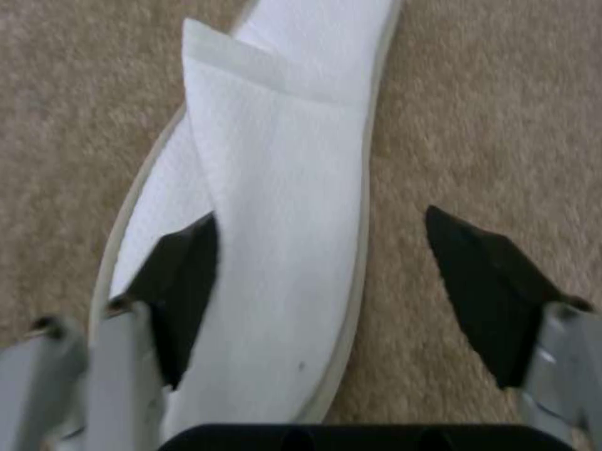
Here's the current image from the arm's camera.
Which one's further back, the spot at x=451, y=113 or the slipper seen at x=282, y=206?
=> spot at x=451, y=113
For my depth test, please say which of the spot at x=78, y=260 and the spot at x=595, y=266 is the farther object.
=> spot at x=595, y=266
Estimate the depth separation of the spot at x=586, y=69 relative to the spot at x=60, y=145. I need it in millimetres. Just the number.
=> 77
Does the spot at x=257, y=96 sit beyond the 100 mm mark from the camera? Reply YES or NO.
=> YES
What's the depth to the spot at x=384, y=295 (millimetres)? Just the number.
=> 142
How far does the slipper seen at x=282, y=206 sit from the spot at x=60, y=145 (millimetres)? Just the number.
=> 110
